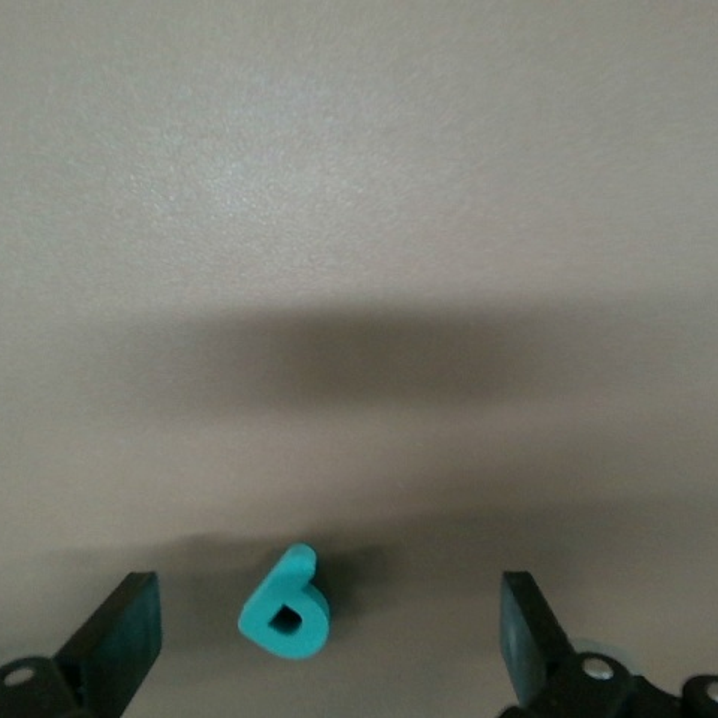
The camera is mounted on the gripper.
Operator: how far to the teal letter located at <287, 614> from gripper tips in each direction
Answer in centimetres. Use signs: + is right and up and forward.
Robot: [-1.5, -1.8, +1.6]
